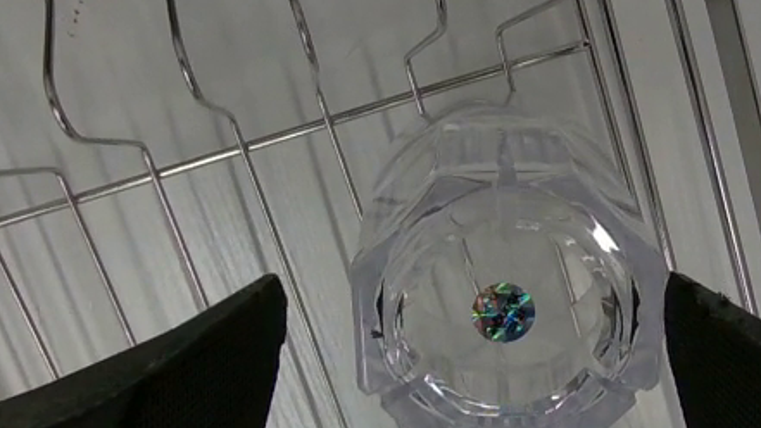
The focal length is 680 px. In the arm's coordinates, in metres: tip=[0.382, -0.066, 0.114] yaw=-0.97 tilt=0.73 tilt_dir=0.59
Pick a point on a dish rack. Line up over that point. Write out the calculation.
Dish rack: pixel (97, 221)
Spot straight below the gripper: (471, 292)
Gap right in the image ≈ -0.140 m
Gap up in the image ≈ 0.000 m
Image right, in the arm's axes = (cos(yaw), sin(yaw)) = (cos(-0.97), sin(-0.97)) = (0.565, -0.825)
Image up, in the arm's axes = (-sin(yaw), cos(yaw)) = (0.825, 0.565)
Move = gap right * image right + gap up * image up = -0.140 * (0.565, -0.825) + 0.000 * (0.825, 0.565) = (-0.079, 0.116) m
New position = tip + move = (0.382, -0.066) + (-0.079, 0.116) = (0.303, 0.050) m
Distance to move = sqrt((-0.079)^2 + 0.116^2) = 0.140 m
Lined up before moving (within 0.02 m)? 0.140 >= 0.02, so no
